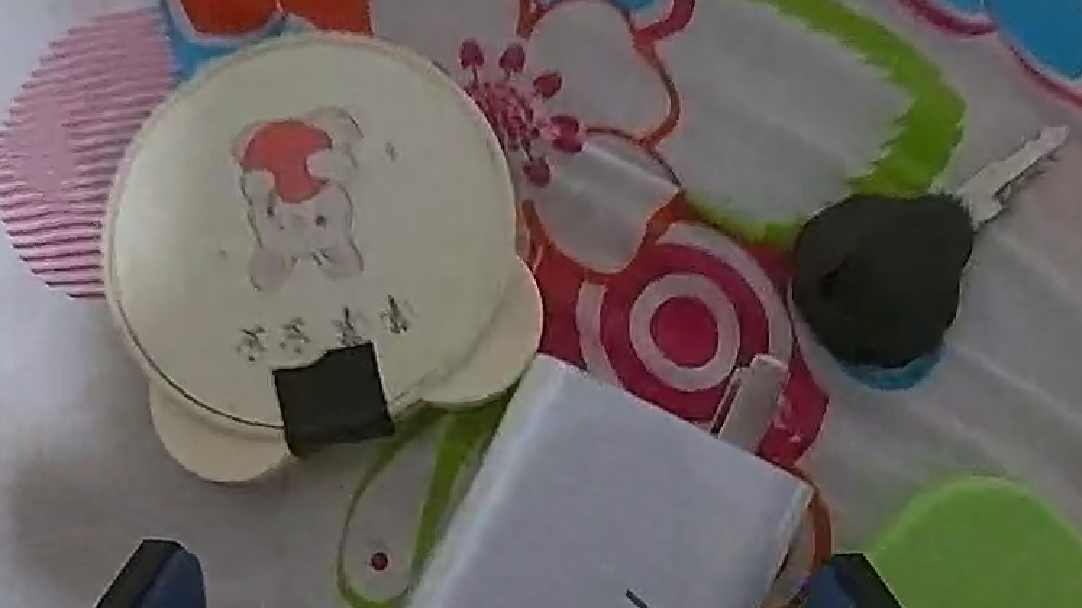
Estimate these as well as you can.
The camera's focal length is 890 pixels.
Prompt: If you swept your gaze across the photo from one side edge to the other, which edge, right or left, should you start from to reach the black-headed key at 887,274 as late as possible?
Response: Left

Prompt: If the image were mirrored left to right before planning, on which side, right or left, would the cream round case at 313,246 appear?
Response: Right

